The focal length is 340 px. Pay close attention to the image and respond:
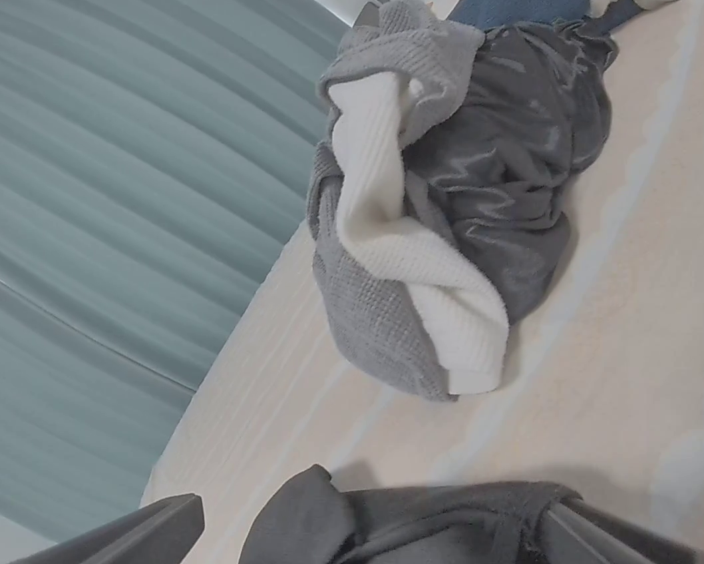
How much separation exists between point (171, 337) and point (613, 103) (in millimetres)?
1597

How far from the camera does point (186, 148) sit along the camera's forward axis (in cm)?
125.8

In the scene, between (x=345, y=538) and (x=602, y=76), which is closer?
(x=345, y=538)

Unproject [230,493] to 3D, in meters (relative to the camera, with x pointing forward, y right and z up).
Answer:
(0.327, -0.136, -0.231)

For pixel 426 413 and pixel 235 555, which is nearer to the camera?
pixel 426 413

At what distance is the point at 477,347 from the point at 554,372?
33 millimetres

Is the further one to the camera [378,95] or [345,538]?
[378,95]

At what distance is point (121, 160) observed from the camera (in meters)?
1.195

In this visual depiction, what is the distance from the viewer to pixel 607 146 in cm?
16.0

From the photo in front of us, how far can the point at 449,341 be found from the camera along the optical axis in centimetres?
14.4

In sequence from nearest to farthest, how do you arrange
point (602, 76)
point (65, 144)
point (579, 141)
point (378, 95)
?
point (378, 95) → point (579, 141) → point (602, 76) → point (65, 144)

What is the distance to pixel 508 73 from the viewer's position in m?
0.190

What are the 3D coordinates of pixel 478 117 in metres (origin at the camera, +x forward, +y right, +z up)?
(0.159, 0.062, 0.082)

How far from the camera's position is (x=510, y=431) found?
12.0 centimetres

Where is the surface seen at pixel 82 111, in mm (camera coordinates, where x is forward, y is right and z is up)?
(1104, -1068, 713)

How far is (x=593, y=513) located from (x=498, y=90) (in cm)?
21.0

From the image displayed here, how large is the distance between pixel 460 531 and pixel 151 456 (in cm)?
193.4

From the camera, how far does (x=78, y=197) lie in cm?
117.5

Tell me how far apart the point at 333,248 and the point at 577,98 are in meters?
0.178

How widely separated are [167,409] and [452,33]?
5.725 ft

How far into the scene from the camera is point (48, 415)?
1.302 m

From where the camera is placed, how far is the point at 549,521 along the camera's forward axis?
0.219 ft

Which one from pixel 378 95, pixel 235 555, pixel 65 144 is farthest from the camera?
pixel 65 144
